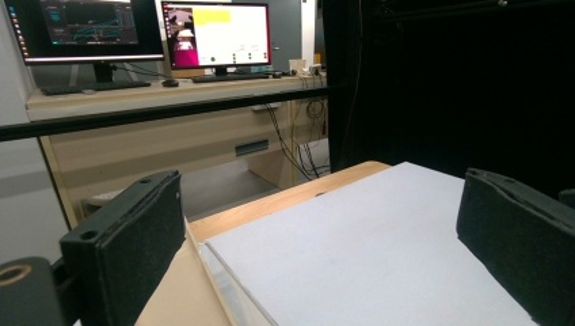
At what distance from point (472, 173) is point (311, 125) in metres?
1.823

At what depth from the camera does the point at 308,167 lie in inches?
81.68

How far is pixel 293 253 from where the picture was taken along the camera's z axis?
1.354ft

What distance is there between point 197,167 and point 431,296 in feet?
4.476

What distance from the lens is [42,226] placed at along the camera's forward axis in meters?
1.174

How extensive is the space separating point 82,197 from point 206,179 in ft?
3.248

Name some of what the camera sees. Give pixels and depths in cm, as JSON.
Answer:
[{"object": "desk", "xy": [168, 136], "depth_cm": 139.0}]

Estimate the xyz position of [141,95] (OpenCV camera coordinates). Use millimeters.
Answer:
(-632, -288, 1261)

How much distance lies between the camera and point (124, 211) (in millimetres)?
68

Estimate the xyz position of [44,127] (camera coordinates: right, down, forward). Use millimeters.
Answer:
(-727, -106, 867)

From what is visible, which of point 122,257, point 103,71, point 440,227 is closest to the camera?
point 122,257

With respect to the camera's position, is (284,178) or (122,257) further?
(284,178)

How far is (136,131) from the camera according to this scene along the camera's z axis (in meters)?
1.299

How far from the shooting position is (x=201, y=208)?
71.50 inches

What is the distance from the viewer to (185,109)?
1083mm

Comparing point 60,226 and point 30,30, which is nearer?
point 60,226

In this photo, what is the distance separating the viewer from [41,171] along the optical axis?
1121 mm

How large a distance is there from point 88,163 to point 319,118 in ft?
4.197
